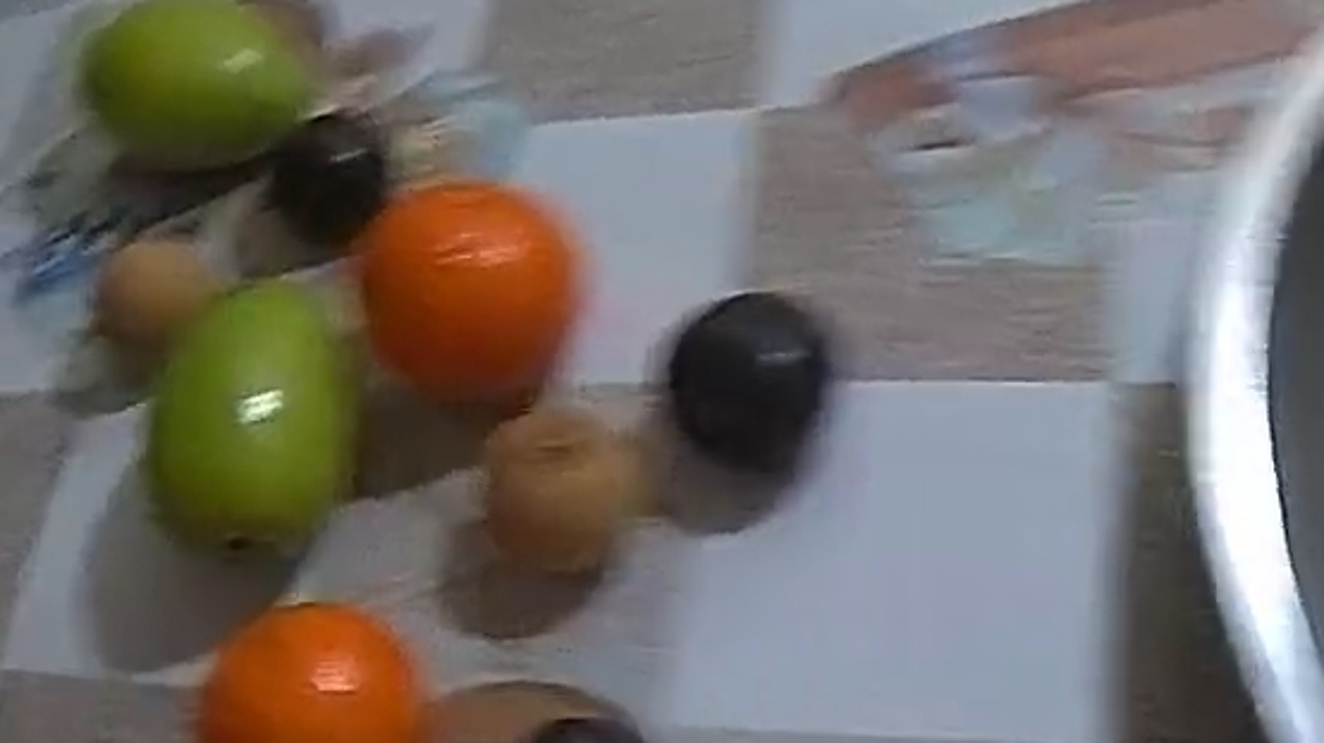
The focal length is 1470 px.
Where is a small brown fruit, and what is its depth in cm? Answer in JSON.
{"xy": [562, 483], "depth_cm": 21.9}
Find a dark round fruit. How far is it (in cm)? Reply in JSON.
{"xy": [749, 376], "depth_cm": 22.1}
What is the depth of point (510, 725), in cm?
22.4
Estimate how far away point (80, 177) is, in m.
0.309
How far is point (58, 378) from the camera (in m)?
0.280
